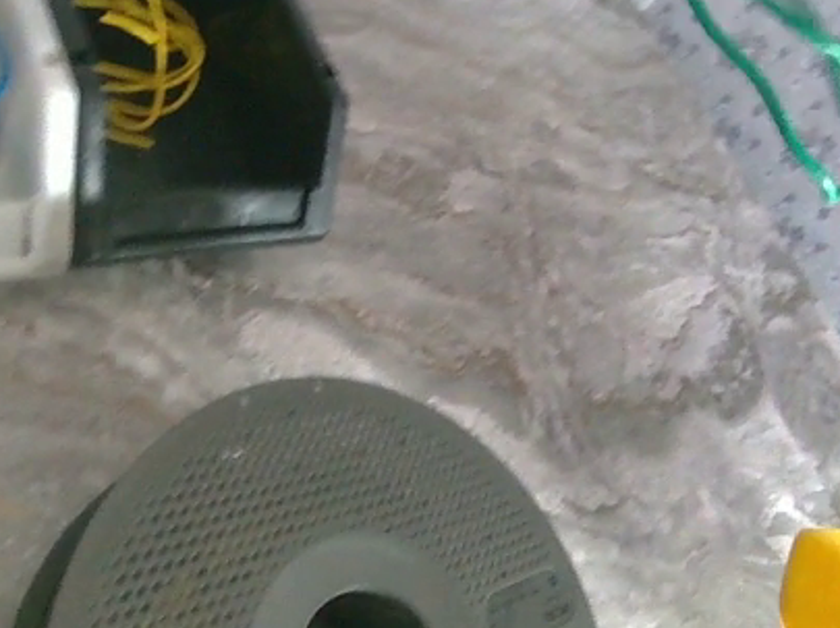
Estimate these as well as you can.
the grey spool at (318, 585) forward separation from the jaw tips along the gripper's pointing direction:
12 centimetres
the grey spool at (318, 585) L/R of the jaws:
left
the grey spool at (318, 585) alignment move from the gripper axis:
2 centimetres left / 13 centimetres down
